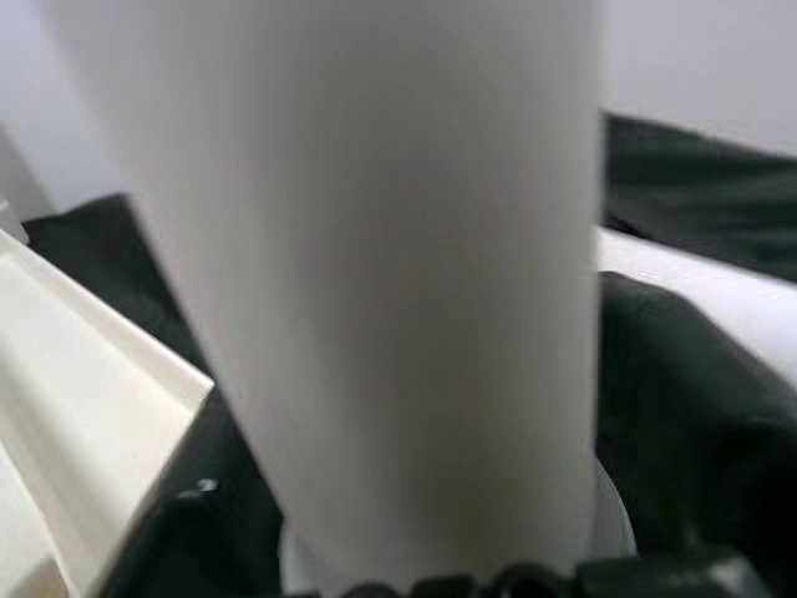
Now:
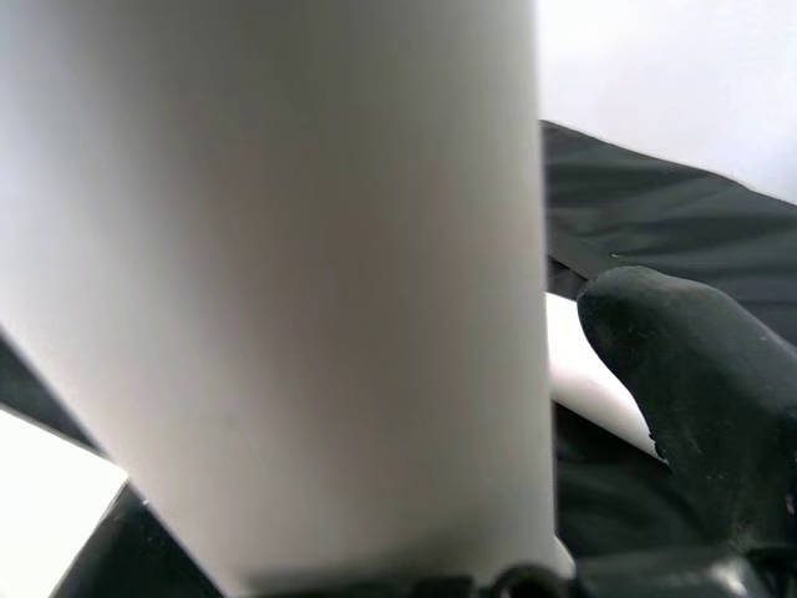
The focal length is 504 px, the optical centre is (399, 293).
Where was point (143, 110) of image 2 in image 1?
out of view
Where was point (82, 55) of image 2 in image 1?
out of view
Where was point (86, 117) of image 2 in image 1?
out of view
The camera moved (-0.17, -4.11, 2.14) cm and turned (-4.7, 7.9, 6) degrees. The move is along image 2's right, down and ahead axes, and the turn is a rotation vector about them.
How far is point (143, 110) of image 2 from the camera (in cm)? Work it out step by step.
Match in image 1: out of view, so can't triangulate
Estimated depth ≈ 4.3 cm
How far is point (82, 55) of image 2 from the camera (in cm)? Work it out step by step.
Match in image 1: out of view, so can't triangulate
Estimated depth ≈ 4.2 cm
